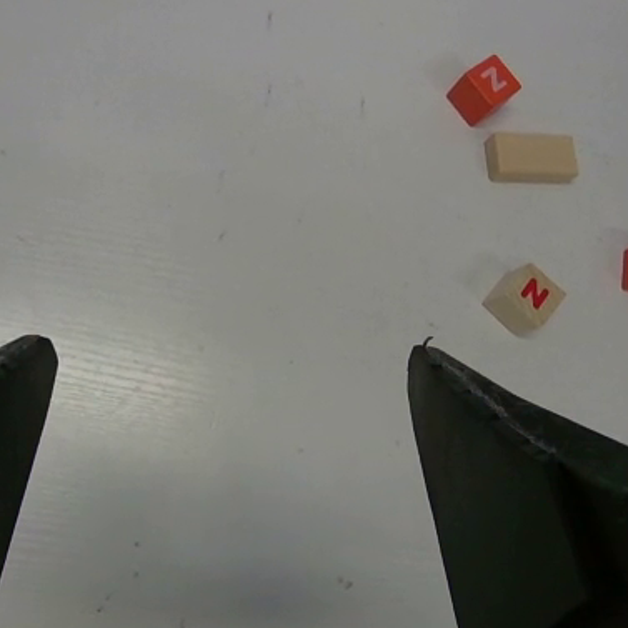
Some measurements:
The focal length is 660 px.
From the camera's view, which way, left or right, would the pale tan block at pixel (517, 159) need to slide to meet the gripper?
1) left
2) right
1
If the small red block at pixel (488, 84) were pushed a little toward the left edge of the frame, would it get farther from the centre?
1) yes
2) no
2
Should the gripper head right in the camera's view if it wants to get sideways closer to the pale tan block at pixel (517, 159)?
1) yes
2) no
1
